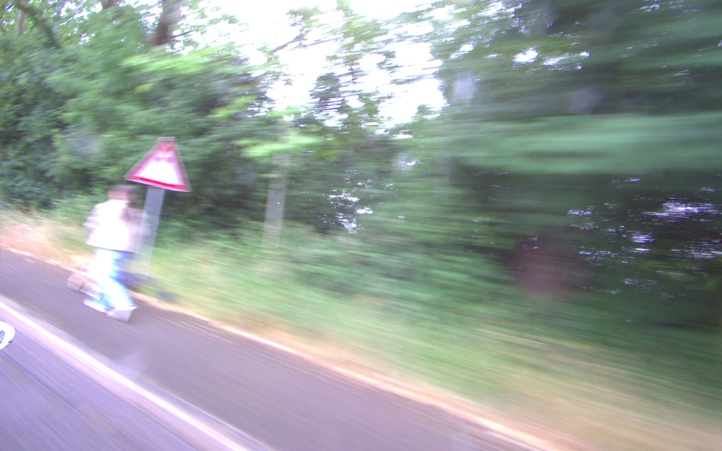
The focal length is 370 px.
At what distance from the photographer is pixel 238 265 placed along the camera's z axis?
24.5 ft

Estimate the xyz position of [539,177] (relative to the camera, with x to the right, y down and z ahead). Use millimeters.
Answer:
(1464, -463, 3070)

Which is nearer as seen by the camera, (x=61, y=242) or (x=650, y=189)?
(x=650, y=189)

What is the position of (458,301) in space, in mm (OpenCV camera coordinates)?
(1277, 854, 4967)

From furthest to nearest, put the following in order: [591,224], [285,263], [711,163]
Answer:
[285,263] > [591,224] > [711,163]

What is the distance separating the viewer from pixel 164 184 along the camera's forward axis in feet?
20.3

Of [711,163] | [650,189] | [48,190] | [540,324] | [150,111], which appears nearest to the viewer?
[711,163]

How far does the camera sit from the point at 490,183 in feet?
17.7

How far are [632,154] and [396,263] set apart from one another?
3868 millimetres

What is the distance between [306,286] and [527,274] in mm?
3636

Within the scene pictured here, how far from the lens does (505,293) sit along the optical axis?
4.92 m

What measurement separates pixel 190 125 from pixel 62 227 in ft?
11.0

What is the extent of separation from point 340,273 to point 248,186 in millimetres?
4248

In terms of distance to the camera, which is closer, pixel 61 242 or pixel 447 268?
pixel 447 268

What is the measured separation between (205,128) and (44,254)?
4.13 m

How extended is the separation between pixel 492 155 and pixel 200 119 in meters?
7.82

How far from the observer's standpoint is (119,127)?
8.82m

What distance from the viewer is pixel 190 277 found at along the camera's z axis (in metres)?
5.82

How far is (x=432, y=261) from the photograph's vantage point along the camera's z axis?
5.81 m

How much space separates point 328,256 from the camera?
7.01 meters

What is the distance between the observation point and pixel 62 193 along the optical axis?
12643 mm

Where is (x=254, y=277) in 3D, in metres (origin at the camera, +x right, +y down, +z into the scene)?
(-2.03, 0.75, 6.96)

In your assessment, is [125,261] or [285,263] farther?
[285,263]
